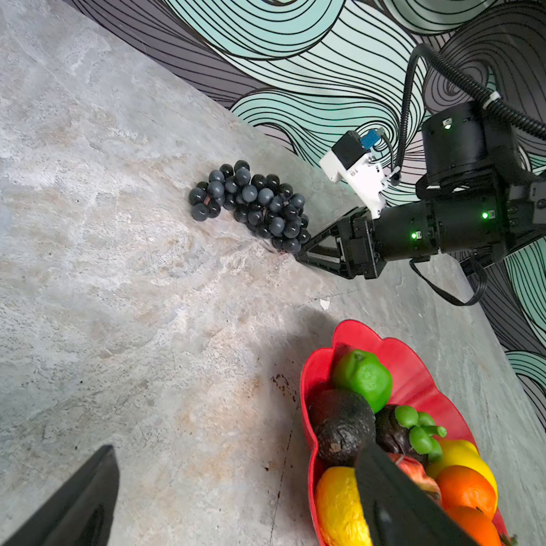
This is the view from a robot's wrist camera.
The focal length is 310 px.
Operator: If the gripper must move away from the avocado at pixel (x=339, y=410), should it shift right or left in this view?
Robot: left
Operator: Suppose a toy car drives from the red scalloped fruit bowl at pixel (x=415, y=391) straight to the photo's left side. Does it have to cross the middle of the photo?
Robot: yes
